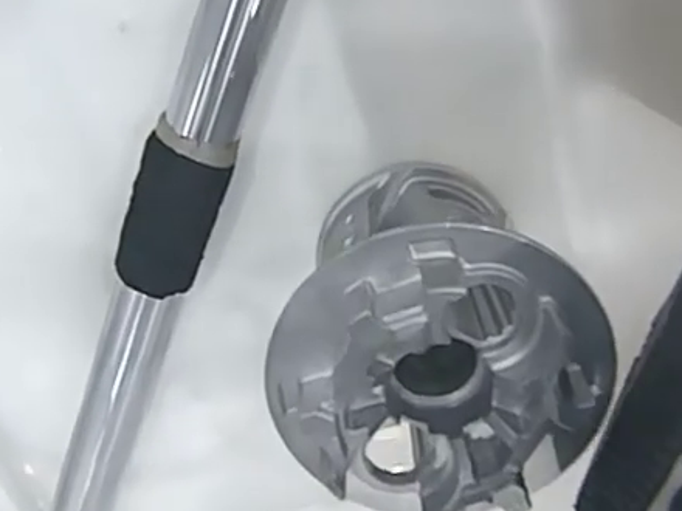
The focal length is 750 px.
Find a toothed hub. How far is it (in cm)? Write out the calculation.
Pixel: (440, 381)
Edges: (322, 484), (535, 241)
Span in the image = √((535 - 322)² + (484 - 241)²) = 323 px
True span ≈ 5.0 cm
Depth = focal length · true span / span in the image = 750 · 5.0 / 323 = 11.6 cm
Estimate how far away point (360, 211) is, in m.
0.17
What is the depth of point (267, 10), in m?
0.15
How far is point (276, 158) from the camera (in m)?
0.17
